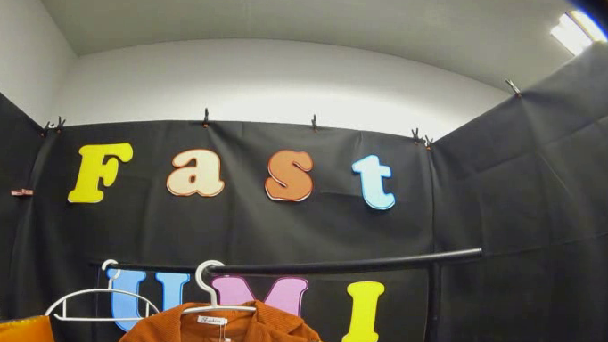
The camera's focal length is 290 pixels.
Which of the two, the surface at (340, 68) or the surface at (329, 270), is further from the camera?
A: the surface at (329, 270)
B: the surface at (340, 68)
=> B
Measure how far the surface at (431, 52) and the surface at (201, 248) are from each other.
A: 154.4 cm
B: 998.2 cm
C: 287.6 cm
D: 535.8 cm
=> C
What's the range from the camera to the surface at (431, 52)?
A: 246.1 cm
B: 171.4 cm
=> A
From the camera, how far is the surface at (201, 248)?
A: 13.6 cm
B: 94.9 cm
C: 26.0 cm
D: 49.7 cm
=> B
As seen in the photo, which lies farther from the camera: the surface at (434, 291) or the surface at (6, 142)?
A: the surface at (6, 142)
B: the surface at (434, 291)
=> A
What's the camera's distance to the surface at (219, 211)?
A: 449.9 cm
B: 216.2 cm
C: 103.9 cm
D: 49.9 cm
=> C
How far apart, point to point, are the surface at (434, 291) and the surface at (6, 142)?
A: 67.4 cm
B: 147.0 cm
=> B
